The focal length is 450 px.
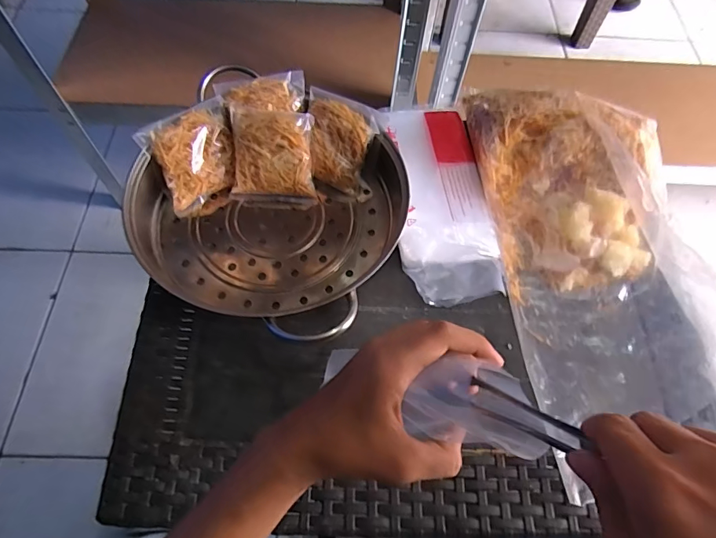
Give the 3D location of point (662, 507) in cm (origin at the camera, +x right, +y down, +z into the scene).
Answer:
(11.2, 8.7, 16.4)

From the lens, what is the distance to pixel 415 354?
268 mm

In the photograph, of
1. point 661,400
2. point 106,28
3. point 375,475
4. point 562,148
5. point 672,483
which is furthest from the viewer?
point 106,28

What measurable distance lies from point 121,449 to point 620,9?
1.823m

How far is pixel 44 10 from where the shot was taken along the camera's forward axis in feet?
4.373

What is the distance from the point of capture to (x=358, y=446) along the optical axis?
10.54 inches

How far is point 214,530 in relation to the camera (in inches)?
10.25

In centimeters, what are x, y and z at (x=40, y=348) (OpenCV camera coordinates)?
(-60.1, 15.1, 84.7)

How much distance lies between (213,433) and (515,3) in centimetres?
159.6

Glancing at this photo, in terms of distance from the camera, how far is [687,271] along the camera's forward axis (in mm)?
1052

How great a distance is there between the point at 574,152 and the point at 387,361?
33.7cm

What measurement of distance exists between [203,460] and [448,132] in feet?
1.386

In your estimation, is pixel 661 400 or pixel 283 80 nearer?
pixel 661 400

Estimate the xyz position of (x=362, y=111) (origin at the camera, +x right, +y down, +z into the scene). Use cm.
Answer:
(0.5, -16.5, 46.9)

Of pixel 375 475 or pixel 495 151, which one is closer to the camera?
pixel 375 475

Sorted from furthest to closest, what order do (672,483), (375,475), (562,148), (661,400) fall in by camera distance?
(562,148)
(661,400)
(375,475)
(672,483)

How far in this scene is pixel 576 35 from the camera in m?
1.327

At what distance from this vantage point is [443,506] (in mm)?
361

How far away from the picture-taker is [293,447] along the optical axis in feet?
0.893

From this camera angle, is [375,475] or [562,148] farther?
[562,148]

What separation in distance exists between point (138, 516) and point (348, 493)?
0.541ft

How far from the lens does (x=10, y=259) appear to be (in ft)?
3.016

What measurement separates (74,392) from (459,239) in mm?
796
